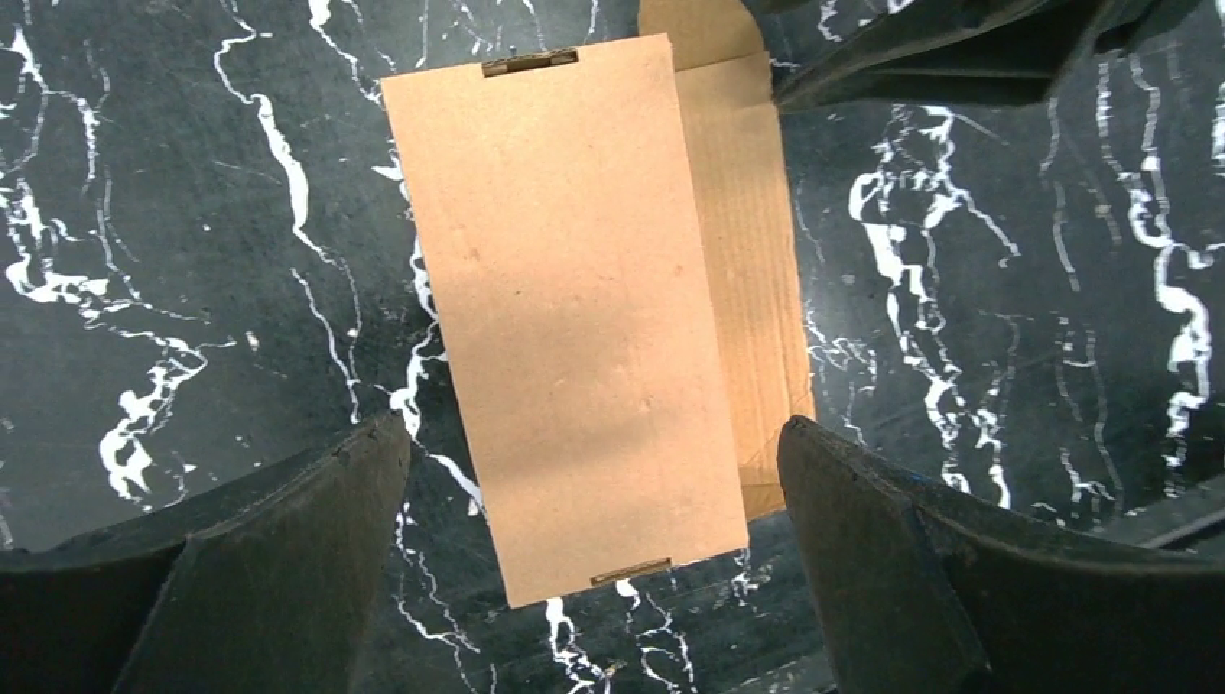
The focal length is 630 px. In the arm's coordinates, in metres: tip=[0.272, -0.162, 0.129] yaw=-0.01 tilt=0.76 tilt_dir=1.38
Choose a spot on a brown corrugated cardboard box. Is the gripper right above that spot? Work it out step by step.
Brown corrugated cardboard box: pixel (619, 331)
Spot straight below the gripper: (563, 381)
Gap right in the picture ≈ 0.019 m
Gap up in the picture ≈ 0.016 m
Picture right, in the arm's axes = (cos(yaw), sin(yaw)) = (cos(-0.01), sin(-0.01)) = (1.000, -0.010)
Picture up, in the arm's axes = (-sin(yaw), cos(yaw)) = (0.010, 1.000)
Move = gap right × picture right + gap up × picture up = 0.019 × (1.000, -0.010) + 0.016 × (0.010, 1.000) = (0.019, 0.016) m
New position = tip + move = (0.272, -0.162) + (0.019, 0.016) = (0.291, -0.146) m
Length of the move = √(0.019² + 0.016²) = 0.025 m
Lined up (within 0.02 m)? 0.025 ≥ 0.02, so no
